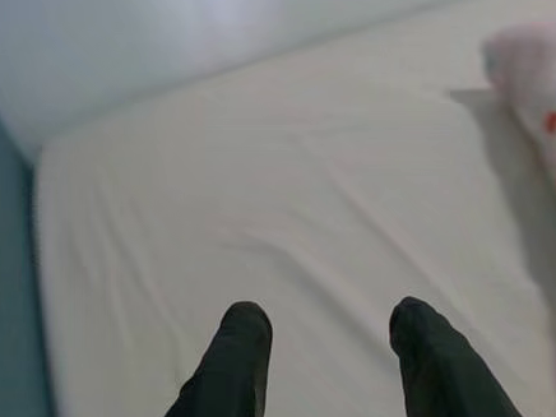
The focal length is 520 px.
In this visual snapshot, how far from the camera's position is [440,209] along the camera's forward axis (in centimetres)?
56.7

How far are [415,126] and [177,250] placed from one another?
1.135ft

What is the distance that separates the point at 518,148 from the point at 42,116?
2.244ft

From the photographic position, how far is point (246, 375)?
0.077 m

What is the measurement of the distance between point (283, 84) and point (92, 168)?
314mm

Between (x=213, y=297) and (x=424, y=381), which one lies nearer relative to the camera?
(x=424, y=381)

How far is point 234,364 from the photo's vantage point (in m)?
0.078

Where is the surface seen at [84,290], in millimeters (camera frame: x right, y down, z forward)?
(-215, 92, 574)

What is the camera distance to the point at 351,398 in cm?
42.8

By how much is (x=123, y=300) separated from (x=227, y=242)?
0.426 feet

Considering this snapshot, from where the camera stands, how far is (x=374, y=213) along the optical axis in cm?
58.3

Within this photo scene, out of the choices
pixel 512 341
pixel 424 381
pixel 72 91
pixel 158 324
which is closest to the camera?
pixel 424 381

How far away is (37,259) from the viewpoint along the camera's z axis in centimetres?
61.5

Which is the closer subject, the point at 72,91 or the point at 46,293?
the point at 46,293

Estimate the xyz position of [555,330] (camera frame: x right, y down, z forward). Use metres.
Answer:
(0.242, 0.107, 0.434)

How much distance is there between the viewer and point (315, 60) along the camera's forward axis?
85.2 cm

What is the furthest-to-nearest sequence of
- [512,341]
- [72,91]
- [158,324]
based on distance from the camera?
1. [72,91]
2. [158,324]
3. [512,341]

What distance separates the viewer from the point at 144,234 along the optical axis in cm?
62.4

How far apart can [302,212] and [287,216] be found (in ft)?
0.061

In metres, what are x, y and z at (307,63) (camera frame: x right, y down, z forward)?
(0.049, -0.233, 0.849)

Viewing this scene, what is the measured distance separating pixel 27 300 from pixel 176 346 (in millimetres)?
168

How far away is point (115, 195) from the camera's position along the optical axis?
69.1 centimetres
